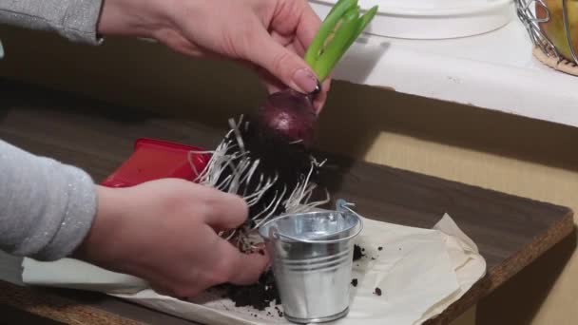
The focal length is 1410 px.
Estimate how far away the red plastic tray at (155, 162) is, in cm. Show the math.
Edges: (104, 179), (203, 169)
True span: about 9.3 cm
Span in pixels = sqrt((203 - 104)^2 + (179 - 169)^2) = 100 px
Distance = focal length * true span / span in pixels = 1410 * 9.3 / 100 = 131.1 cm
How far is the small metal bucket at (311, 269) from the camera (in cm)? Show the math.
Edges: (312, 210), (312, 323)
True span: about 9.1 cm
Span in pixels = 323 - 210 = 113 px
Distance = focal length * true span / span in pixels = 1410 * 9.1 / 113 = 113.5 cm
